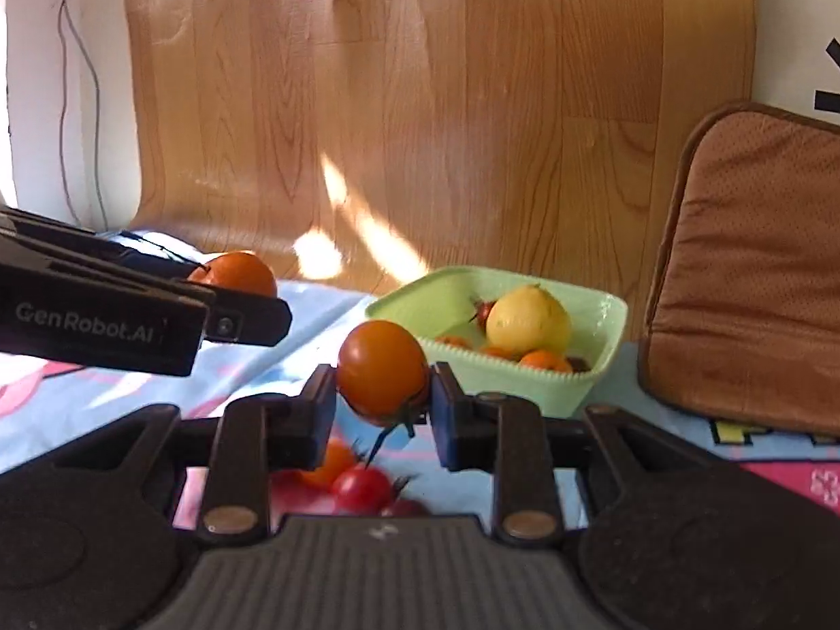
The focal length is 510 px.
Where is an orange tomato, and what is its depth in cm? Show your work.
Position in the image: (382, 359)
Endpoints: (349, 405), (410, 335)
Apparent size = √((410 − 349)² + (405 − 335)²) = 93 px
Physical size ≈ 2.6 cm
Depth = focal length × physical size ÷ apparent size = 510 × 2.6 ÷ 93 = 14.3 cm
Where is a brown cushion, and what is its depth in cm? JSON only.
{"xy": [794, 298], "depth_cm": 35.6}
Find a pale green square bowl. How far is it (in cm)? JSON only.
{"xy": [434, 307], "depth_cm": 43.4}
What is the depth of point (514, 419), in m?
0.087
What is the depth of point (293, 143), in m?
0.565
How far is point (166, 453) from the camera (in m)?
0.075
